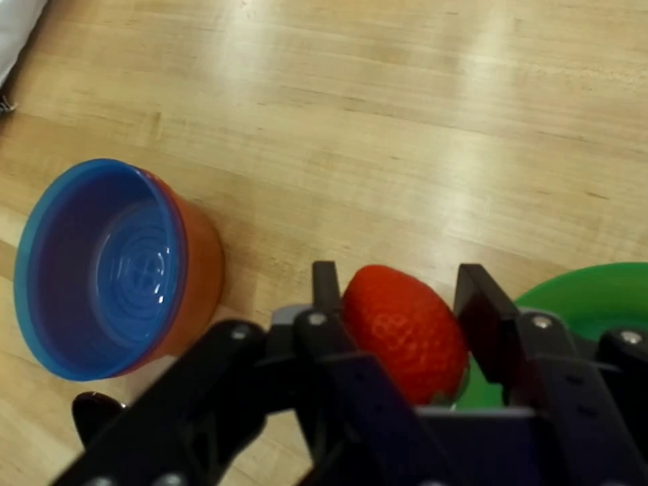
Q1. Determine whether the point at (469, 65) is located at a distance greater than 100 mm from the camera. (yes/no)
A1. yes

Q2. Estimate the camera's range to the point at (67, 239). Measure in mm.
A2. From the lens, the point at (67, 239) is about 301 mm away.

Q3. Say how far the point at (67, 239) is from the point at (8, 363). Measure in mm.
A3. distance from the point at (67, 239) to the point at (8, 363) is roughly 142 mm

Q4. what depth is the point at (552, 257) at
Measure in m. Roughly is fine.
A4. In camera coordinates, the point at (552, 257) has a depth of 0.23 m.

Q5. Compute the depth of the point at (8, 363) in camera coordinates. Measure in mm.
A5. In this image, the depth of the point at (8, 363) is roughly 370 mm.

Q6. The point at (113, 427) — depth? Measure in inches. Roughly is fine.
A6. The estimated depth of the point at (113, 427) from the camera is 3 in.

